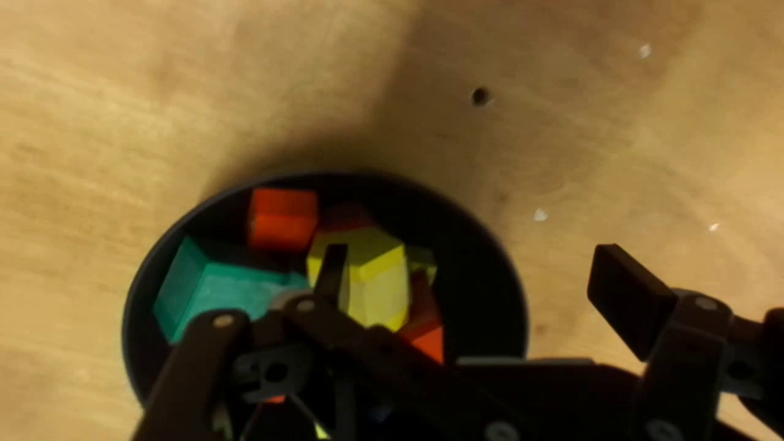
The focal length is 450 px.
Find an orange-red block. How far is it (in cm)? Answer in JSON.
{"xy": [284, 209], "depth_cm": 20.3}
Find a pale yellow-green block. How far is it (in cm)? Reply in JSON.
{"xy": [380, 296], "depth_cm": 18.7}
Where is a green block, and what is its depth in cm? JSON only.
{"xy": [224, 276], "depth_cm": 18.3}
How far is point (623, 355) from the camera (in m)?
0.299
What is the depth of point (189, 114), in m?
0.212
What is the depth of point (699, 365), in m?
0.086
